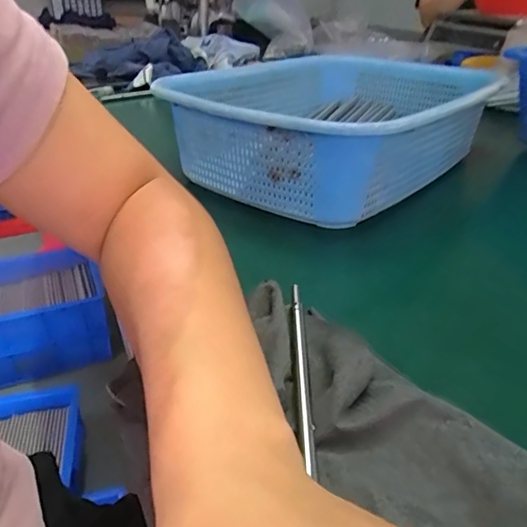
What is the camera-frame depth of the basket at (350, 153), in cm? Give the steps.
Edge pixels: (152, 93), (479, 120)
Actual size across the line of sight ≈ 32.9 cm
Size in the image = √((479 − 152)² + (120 − 93)²) = 328 px
Focal length ≈ 500 px
Depth = focal length × actual size ÷ size in the image = 500 × 32.9 ÷ 328 = 50.2 cm
